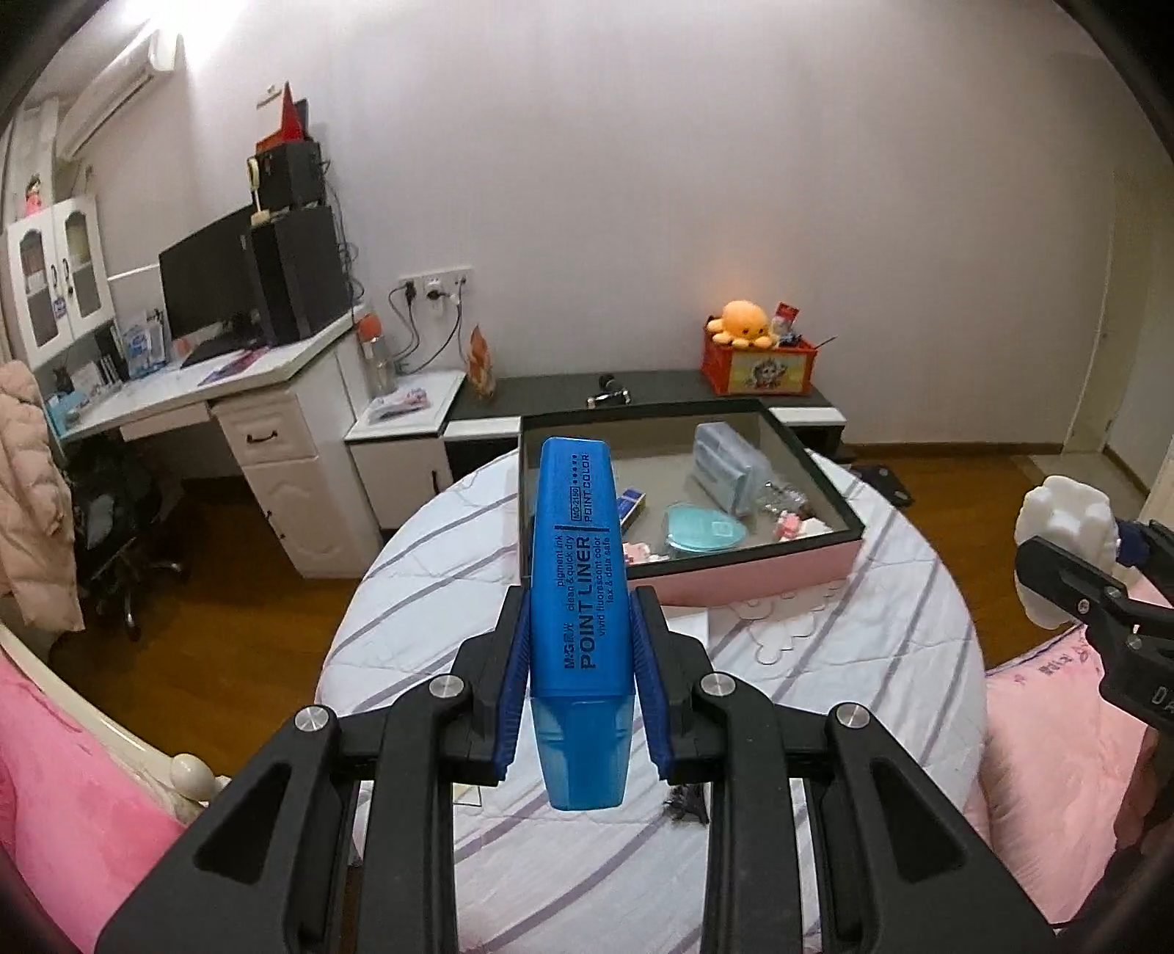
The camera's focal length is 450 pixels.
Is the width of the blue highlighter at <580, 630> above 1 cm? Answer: Yes
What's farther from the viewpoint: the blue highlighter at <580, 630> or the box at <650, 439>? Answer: The box
